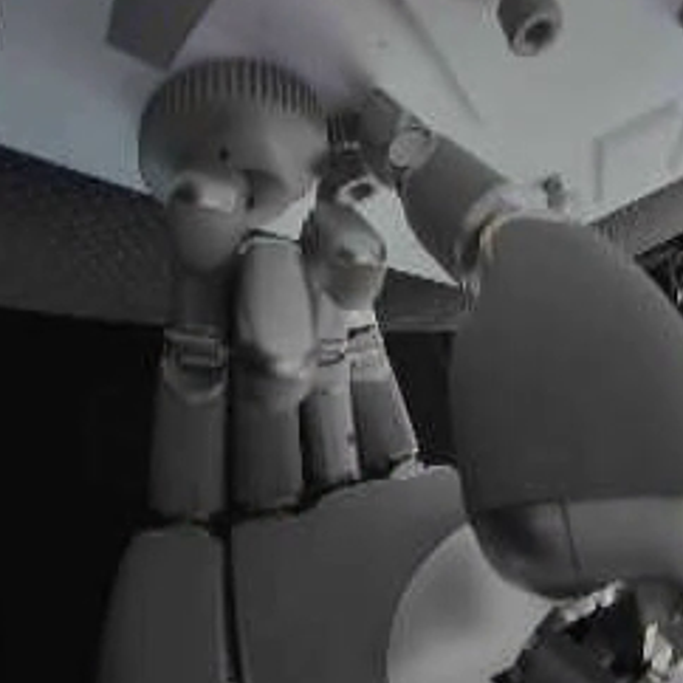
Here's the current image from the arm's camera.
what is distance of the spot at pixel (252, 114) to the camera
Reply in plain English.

Seen from the camera, the spot at pixel (252, 114) lies at a depth of 92 mm.

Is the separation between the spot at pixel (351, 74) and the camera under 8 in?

yes

